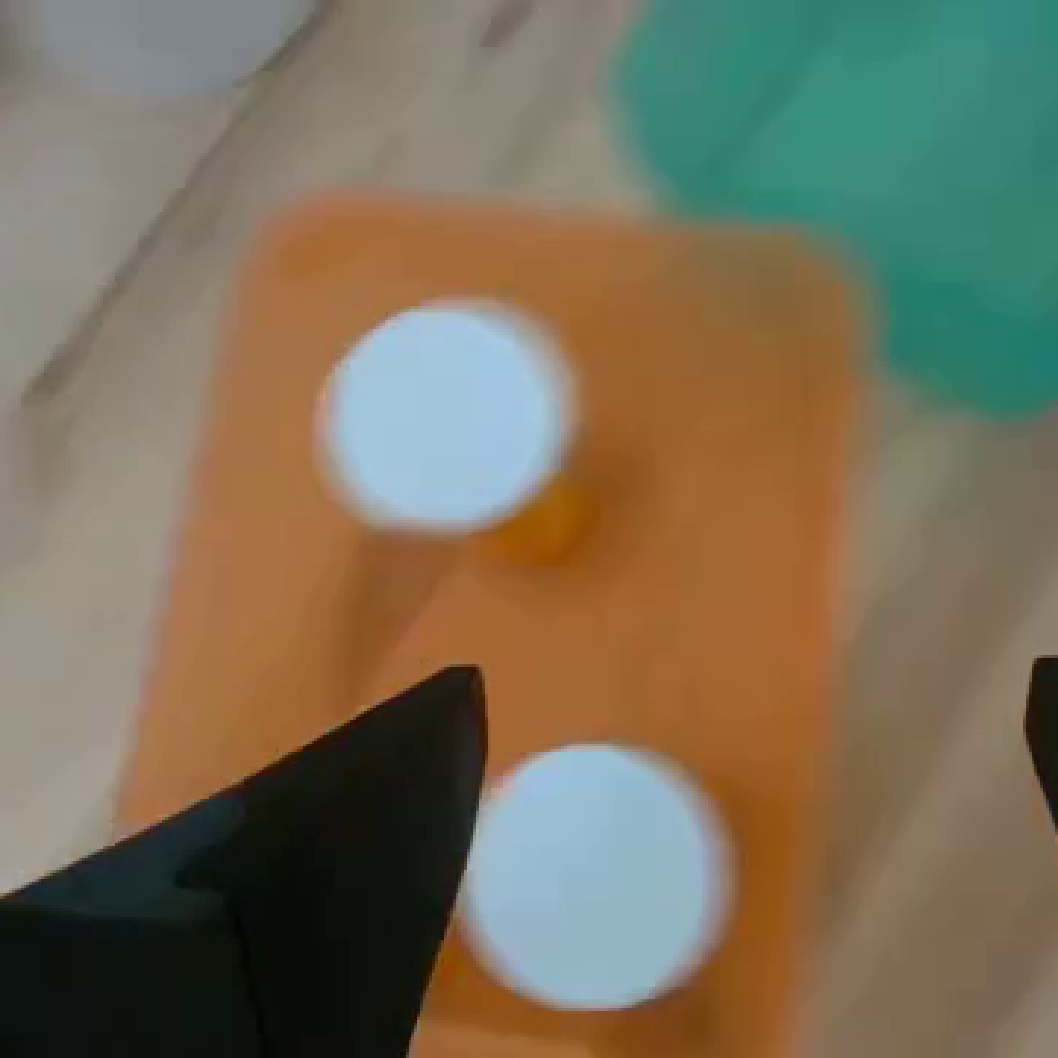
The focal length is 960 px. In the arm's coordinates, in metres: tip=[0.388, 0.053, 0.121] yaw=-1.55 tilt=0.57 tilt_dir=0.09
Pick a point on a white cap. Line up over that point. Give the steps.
White cap: at (451, 415)
Spot straight below the gripper: (730, 730)
Offset right in the image ~ -0.054 m
Offset up in the image ~ 0.056 m
Image right, in the arm's axes = (cos(yaw), sin(yaw)) = (cos(-1.55), sin(-1.55)) = (0.021, -1.000)
Image up, in the arm's axes = (-sin(yaw), cos(yaw)) = (1.000, 0.021)
Move = offset right * image right + offset up * image up = -0.054 * (0.021, -1.000) + 0.056 * (1.000, 0.021) = (0.055, 0.055) m
New position = tip + move = (0.388, 0.053) + (0.055, 0.055) = (0.443, 0.108) m
Length of the move = sqrt(0.055**2 + 0.055**2) = 0.078 m
Lined up to begin with (within 0.02 m)? 0.078 >= 0.02, so no
